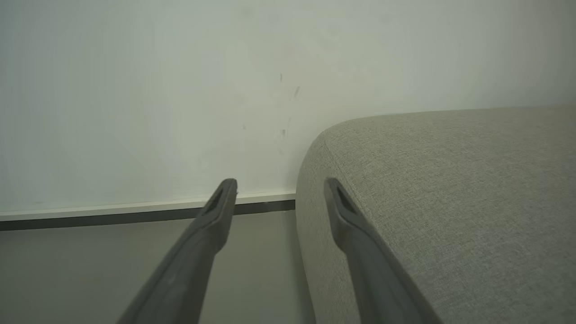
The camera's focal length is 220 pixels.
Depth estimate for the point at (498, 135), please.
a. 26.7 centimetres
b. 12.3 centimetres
a
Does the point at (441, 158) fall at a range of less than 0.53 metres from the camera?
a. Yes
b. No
a
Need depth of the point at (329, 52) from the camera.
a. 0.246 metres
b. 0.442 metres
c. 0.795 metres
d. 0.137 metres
b
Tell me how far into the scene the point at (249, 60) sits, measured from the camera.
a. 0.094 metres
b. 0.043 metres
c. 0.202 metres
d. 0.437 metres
d
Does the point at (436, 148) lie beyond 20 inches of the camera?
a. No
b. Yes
a
